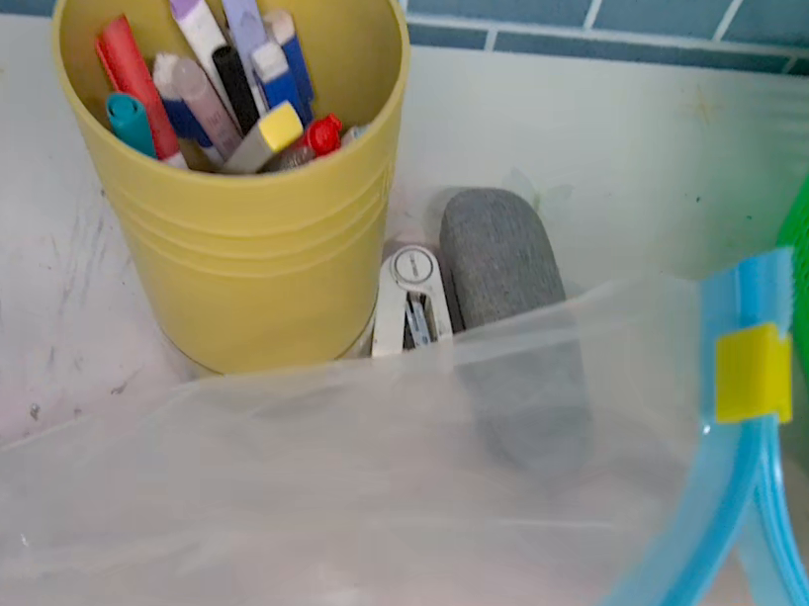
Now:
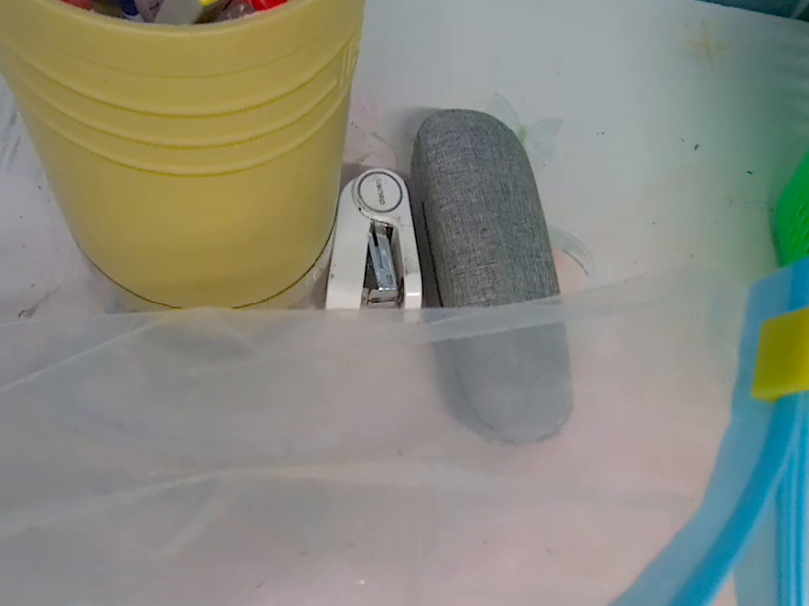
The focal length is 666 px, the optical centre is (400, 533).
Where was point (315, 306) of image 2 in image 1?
[361, 367]
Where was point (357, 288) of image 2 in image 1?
[397, 350]
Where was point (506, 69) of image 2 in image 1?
[519, 144]
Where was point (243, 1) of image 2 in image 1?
[305, 145]
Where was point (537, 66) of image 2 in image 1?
[547, 139]
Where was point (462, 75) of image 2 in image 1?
[479, 153]
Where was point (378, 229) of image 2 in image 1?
[413, 298]
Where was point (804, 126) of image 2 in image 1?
[799, 168]
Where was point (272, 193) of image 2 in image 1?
[326, 284]
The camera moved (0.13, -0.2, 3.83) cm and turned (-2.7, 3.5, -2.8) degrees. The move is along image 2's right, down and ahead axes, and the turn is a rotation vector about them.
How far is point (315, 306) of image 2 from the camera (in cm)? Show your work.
In image 1: (361, 367)
Lens distortion: small, but non-square pixels can throw off triangulation
Depth ≈ 30.5 cm
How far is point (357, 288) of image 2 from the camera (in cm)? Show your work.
In image 1: (397, 350)
Lens distortion: small, but non-square pixels can throw off triangulation
Depth ≈ 29.7 cm
